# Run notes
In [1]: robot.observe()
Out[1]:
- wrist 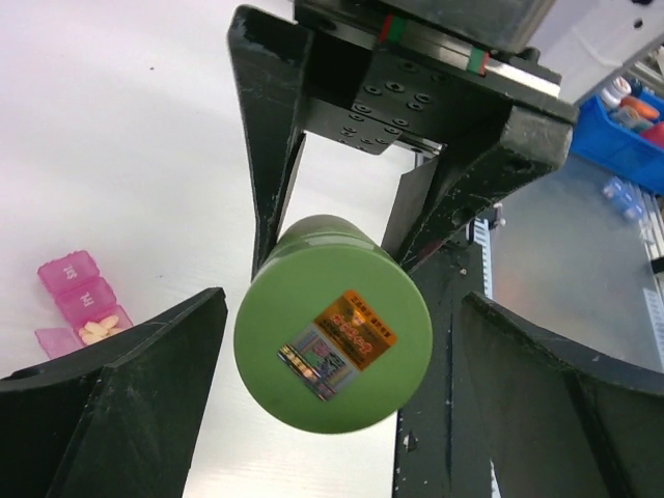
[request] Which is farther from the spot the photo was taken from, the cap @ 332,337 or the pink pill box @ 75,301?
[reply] the pink pill box
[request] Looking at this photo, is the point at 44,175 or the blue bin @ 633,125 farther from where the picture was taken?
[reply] the blue bin @ 633,125
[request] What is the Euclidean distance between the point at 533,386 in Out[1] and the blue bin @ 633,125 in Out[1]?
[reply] 898 mm
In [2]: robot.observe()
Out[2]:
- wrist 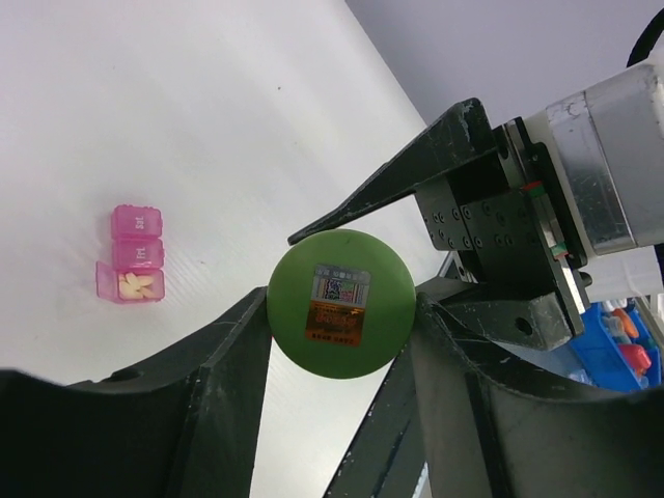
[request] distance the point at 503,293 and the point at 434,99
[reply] 673 mm
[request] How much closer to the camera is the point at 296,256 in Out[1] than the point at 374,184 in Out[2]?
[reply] 91 mm
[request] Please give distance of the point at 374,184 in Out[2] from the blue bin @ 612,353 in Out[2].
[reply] 895 mm
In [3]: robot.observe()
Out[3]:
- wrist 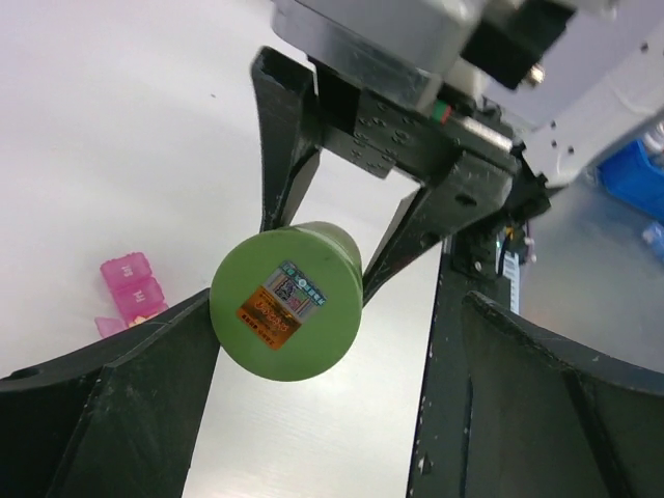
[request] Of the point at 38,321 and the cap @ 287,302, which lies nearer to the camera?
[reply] the cap @ 287,302
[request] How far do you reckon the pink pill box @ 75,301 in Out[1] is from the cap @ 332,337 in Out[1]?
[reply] 313 mm
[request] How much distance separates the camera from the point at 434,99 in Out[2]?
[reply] 761 mm
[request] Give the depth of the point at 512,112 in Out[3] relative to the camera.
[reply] 792 mm
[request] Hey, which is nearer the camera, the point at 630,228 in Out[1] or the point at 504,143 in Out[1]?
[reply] the point at 504,143 in Out[1]
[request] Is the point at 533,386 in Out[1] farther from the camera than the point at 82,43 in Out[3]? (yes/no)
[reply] no
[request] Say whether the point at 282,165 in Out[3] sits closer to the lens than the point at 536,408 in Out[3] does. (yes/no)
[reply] no
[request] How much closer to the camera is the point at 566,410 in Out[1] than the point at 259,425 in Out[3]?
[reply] 304 mm
